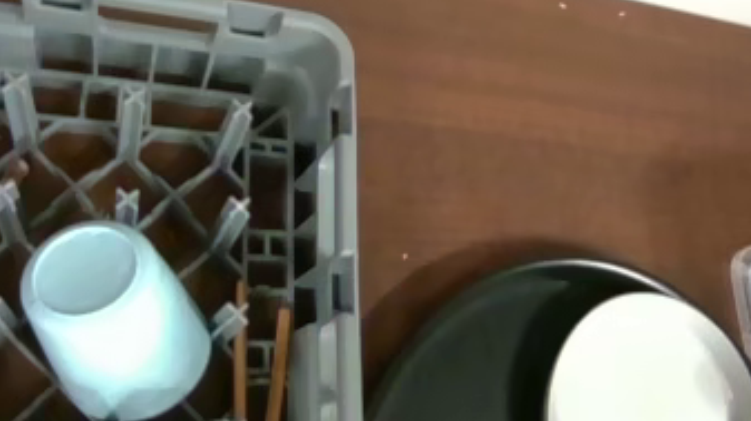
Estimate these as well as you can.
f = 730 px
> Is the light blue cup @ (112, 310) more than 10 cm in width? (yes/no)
no
